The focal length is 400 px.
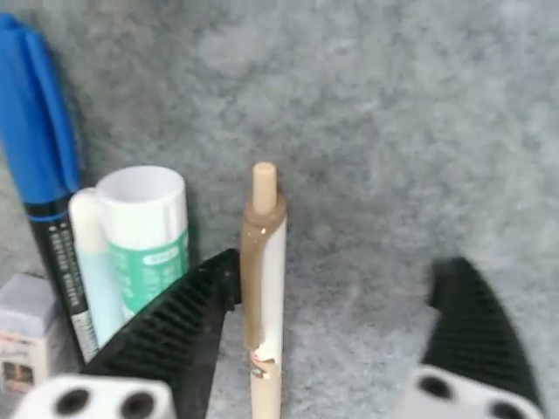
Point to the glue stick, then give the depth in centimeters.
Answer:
[140,236], 9.1 centimeters

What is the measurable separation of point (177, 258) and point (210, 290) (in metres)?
0.011

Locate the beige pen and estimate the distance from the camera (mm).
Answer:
[262, 288], 105 mm

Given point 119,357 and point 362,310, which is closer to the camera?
point 119,357

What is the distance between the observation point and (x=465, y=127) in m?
0.085

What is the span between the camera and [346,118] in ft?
0.284

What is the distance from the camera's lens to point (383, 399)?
13.9 cm

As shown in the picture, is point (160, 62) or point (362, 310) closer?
point (160, 62)

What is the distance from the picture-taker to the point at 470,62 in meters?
0.078

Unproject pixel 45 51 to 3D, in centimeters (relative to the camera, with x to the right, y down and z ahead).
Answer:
(-4.7, -3.1, 8.1)

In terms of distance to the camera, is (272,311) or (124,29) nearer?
(124,29)

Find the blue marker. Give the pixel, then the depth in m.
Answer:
(39,130), 0.087 m

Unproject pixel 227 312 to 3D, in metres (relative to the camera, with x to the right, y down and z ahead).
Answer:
(-0.015, 0.034, 0.125)

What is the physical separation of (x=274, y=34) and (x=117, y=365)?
7.4cm

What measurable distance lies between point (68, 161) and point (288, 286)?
66 mm

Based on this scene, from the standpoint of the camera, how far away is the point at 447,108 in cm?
8.3

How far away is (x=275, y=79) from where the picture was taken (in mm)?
83

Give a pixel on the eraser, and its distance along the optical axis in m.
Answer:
[21,333], 0.114 m

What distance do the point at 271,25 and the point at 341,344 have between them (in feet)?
0.314

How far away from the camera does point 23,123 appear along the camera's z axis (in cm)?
8.4

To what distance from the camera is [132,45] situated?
0.082 metres
